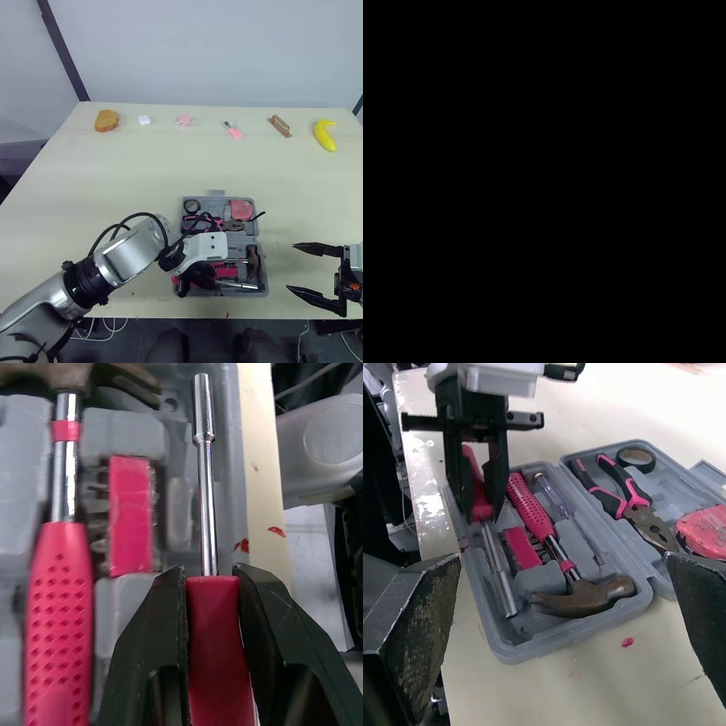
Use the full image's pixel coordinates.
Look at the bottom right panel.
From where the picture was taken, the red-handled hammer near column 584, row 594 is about 21.4 centimetres away.
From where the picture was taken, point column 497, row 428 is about 22.3 centimetres away.
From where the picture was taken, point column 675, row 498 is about 29.5 centimetres away.
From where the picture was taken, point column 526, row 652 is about 18.4 centimetres away.
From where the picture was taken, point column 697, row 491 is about 29.7 centimetres away.
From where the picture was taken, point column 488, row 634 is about 19.3 centimetres away.
